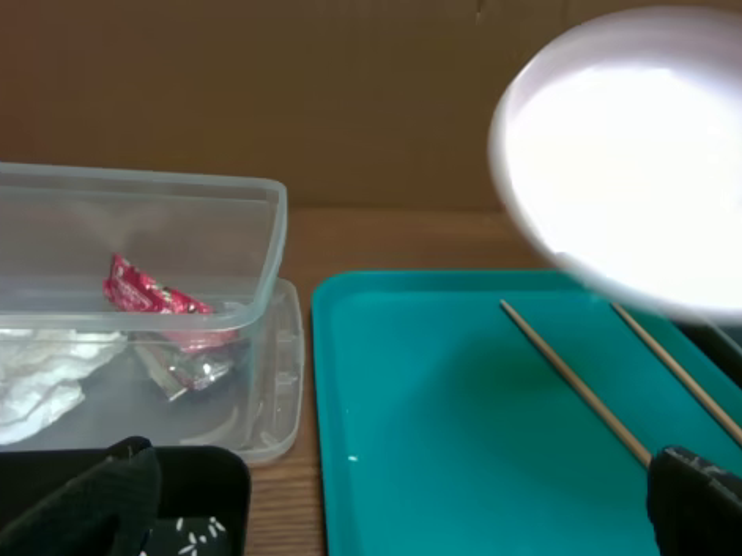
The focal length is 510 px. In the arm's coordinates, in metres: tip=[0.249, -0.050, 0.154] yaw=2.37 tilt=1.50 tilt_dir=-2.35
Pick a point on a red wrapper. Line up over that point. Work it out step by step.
Red wrapper: at (133, 290)
Where the gripper would land: below the image
Offset right in the image: about -0.183 m
Offset up in the image: about 0.251 m
Image right, in the arm's axes = (cos(yaw), sin(yaw)) = (cos(2.37), sin(2.37)) = (-0.717, 0.697)
Image up, in the arm's axes = (-sin(yaw), cos(yaw)) = (-0.697, -0.717)
Move = offset right * image right + offset up * image up = -0.183 * (-0.717, 0.697) + 0.251 * (-0.697, -0.717) = (-0.044, -0.308) m
Goal = tip + move = (0.249, -0.050) + (-0.044, -0.308) = (0.205, -0.358) m
Length of the move = sqrt((-0.044)^2 + (-0.308)^2) = 0.311 m
Lined up before the move (within 0.02 m)? 0.311 >= 0.02, so no
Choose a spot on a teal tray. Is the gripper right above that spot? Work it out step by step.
Teal tray: at (484, 478)
Where the gripper would land: below the image
Offset right in the image: about 0.065 m
Offset up in the image: about 0.133 m
Image right, in the arm's axes = (cos(yaw), sin(yaw)) = (cos(2.37), sin(2.37)) = (-0.717, 0.697)
Image up, in the arm's axes = (-sin(yaw), cos(yaw)) = (-0.697, -0.717)
Move = offset right * image right + offset up * image up = 0.065 * (-0.717, 0.697) + 0.133 * (-0.697, -0.717) = (-0.139, -0.050) m
Goal = tip + move = (0.249, -0.050) + (-0.139, -0.050) = (0.110, -0.100) m
Length of the move = sqrt((-0.139)^2 + (-0.050)^2) = 0.148 m
Lined up (within 0.02 m)? 0.148 >= 0.02, so no
